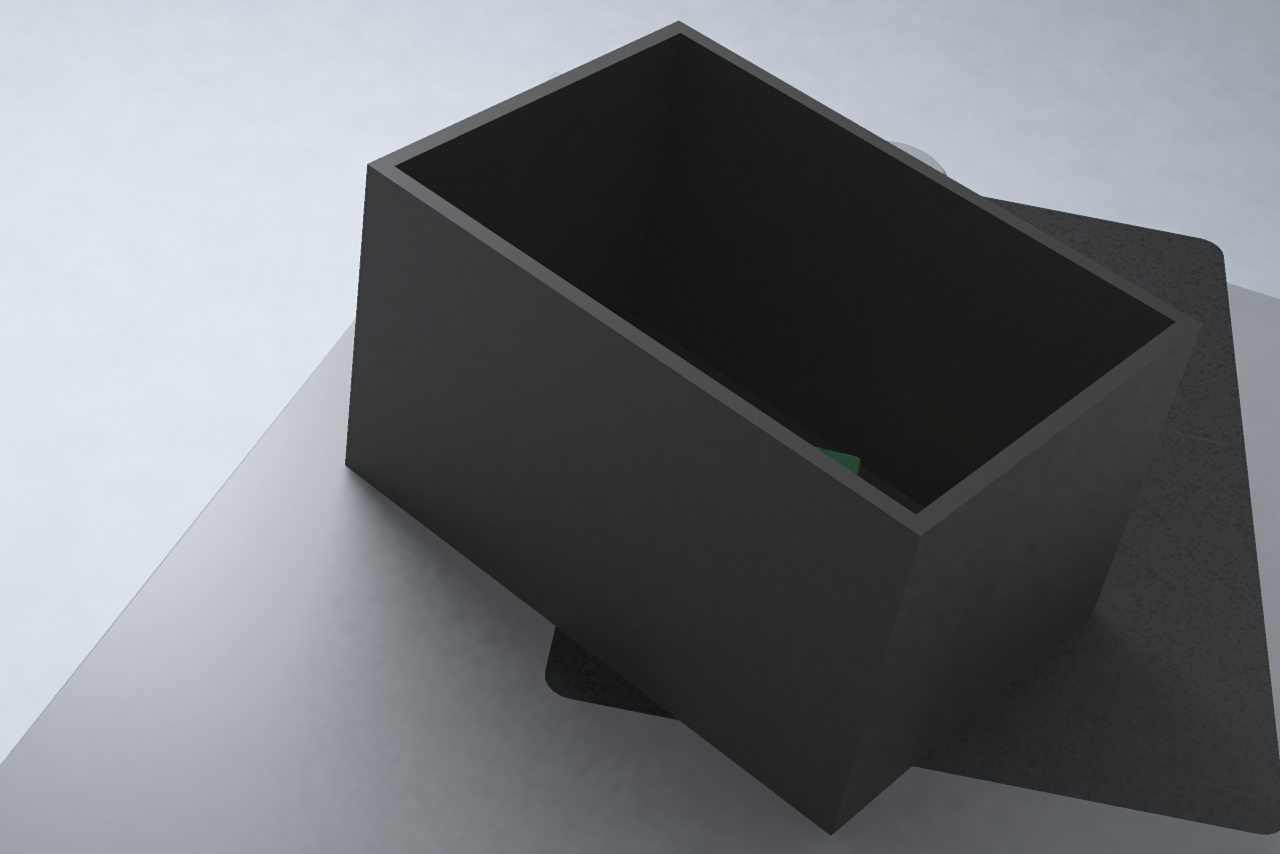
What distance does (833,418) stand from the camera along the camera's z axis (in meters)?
1.443

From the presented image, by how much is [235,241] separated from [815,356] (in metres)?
1.279

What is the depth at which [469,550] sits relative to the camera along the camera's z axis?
4.362ft

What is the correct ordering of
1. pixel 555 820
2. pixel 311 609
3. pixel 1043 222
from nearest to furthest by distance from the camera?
pixel 555 820
pixel 311 609
pixel 1043 222

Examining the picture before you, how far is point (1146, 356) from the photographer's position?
120.5 cm

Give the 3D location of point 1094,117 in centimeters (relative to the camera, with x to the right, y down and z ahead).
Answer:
(60.3, -41.1, 303.2)

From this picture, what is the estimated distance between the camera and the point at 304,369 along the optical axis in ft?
7.920

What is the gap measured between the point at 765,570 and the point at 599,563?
126 millimetres

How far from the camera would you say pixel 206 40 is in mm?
2874

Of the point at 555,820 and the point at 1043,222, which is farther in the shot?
the point at 1043,222

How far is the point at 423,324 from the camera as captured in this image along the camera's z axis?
1.267m

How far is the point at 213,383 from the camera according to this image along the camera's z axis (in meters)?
2.377

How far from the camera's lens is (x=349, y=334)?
1477 mm

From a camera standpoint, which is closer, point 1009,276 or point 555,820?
point 555,820

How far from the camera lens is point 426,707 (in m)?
1.243

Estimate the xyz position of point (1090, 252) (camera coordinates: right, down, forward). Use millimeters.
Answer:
(329, -127, 1668)

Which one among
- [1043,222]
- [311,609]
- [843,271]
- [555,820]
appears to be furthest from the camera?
[1043,222]

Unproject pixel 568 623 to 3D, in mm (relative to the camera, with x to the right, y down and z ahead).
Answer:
(-40, 111, 1293)

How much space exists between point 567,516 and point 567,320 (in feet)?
0.413

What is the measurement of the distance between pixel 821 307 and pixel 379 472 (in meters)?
0.290

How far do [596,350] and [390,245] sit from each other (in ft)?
0.503

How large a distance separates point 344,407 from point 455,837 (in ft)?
1.126
